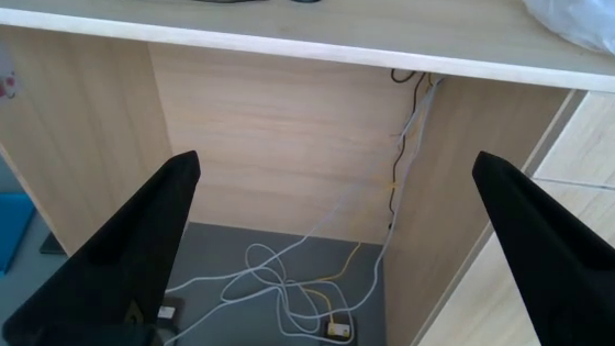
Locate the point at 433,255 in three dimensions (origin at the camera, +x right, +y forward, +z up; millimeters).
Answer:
(285, 807, -186)

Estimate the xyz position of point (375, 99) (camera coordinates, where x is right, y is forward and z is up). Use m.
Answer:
(0.183, 0.964, 0.193)

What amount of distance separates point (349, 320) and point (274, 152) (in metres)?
0.581

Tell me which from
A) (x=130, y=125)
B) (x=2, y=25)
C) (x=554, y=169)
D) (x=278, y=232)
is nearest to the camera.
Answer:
(x=554, y=169)

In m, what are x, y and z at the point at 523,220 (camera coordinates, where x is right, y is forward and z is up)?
(0.061, 0.100, -0.013)

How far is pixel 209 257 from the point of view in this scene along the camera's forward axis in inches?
50.01

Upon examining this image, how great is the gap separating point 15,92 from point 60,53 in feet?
0.377

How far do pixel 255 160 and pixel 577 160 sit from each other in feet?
2.771

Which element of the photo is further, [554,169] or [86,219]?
[86,219]

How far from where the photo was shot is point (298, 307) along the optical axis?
3.843 ft

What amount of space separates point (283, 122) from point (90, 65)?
483 millimetres

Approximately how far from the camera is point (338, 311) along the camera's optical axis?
116.6 centimetres

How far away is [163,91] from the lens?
100.4cm

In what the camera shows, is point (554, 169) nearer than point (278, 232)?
Yes

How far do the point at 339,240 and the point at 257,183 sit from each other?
38.4 cm

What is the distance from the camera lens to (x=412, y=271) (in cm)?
94.2

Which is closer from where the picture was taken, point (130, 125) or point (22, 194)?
point (130, 125)

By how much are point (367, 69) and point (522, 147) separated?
48.5cm

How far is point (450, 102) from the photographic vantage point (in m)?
0.801

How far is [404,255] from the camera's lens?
3.378ft

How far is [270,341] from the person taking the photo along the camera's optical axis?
1098mm

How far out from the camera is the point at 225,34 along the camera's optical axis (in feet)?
1.313

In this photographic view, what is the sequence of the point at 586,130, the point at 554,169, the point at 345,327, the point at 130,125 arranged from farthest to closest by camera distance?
the point at 345,327 > the point at 130,125 > the point at 554,169 > the point at 586,130
